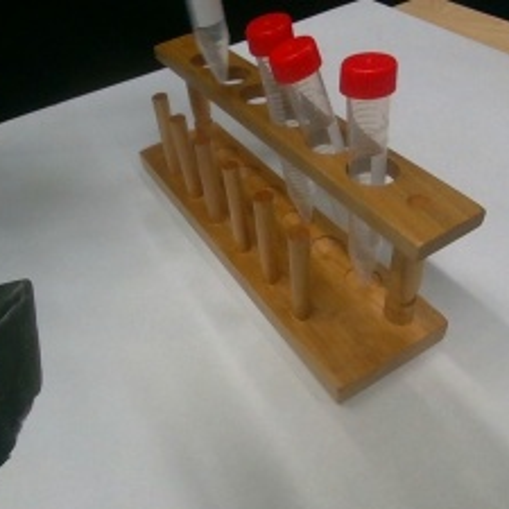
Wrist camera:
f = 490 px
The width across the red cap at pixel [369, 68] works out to two centimetres.
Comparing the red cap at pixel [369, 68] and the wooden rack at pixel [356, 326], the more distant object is the wooden rack.
